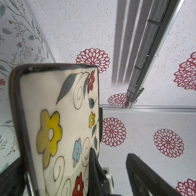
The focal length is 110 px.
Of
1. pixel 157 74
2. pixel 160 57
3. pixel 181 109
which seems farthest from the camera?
pixel 181 109

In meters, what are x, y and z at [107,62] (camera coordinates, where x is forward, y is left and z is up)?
(0.556, -0.039, 0.167)

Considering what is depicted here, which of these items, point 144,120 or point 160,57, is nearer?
point 160,57

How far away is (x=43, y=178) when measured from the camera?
0.077 meters

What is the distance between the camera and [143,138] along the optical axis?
2.805ft

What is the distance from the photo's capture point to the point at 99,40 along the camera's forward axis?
1.492ft

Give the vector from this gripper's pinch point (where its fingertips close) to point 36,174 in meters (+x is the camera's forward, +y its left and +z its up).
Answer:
(-0.024, 0.024, 0.002)

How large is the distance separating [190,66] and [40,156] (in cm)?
69.2

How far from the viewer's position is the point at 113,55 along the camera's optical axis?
0.521 m

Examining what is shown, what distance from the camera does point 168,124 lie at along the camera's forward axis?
0.892 metres

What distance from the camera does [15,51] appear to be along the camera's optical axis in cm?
24.8

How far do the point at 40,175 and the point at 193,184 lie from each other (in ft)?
3.174

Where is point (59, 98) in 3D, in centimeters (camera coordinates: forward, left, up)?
(9.5, 3.5, 0.0)

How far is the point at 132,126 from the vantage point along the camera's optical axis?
2.943ft

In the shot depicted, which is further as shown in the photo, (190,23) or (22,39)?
(190,23)

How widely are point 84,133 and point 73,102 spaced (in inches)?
2.91

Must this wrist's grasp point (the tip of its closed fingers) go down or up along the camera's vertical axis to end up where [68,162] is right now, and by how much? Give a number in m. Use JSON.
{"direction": "down", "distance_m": 0.023}

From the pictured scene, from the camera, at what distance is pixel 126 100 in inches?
34.51

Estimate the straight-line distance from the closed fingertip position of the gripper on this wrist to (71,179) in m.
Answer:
0.071

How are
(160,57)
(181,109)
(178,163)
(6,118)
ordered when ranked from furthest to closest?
(181,109)
(178,163)
(160,57)
(6,118)

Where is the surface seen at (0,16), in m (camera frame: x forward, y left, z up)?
(0.207, 0.215, 0.171)

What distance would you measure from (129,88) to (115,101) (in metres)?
0.361

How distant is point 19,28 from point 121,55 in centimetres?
40.4

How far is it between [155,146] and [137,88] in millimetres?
523

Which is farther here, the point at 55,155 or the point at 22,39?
the point at 22,39

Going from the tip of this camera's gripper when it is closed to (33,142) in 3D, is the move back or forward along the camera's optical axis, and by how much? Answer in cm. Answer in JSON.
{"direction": "back", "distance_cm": 2.9}

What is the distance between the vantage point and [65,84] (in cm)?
10.6
